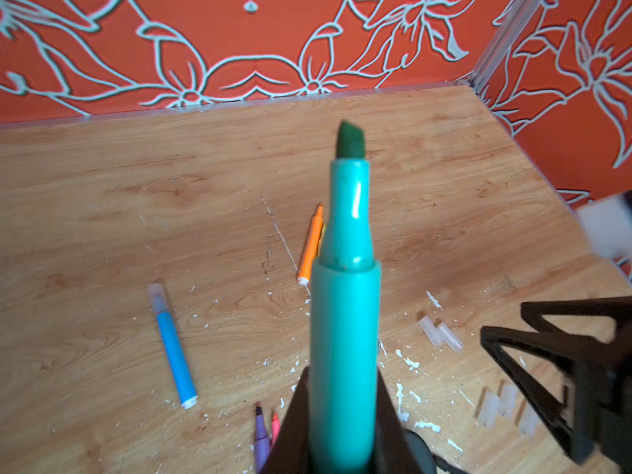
the spot at pixel (40, 431) distance from viewpoint = 10.8 in
the spot at pixel (591, 285) distance from viewpoint = 16.5 in
the spot at pixel (162, 430) distance from viewpoint = 11.1 in
the spot at pixel (239, 223) distance from viewpoint = 15.3 in
the spot at pixel (497, 226) distance from viewpoint = 17.7 in
